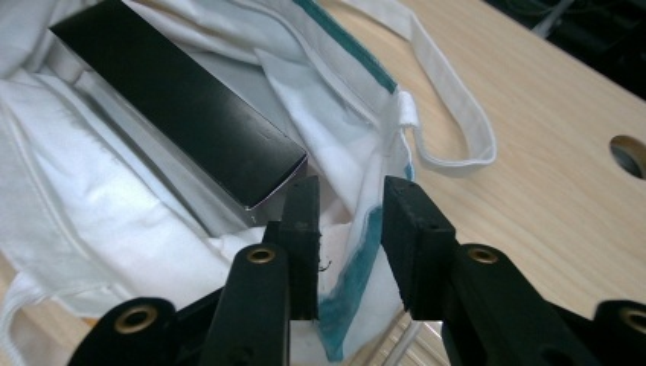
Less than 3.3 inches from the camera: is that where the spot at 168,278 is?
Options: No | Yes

No

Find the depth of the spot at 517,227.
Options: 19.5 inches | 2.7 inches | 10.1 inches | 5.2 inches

10.1 inches

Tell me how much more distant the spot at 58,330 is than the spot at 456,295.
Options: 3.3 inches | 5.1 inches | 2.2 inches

3.3 inches

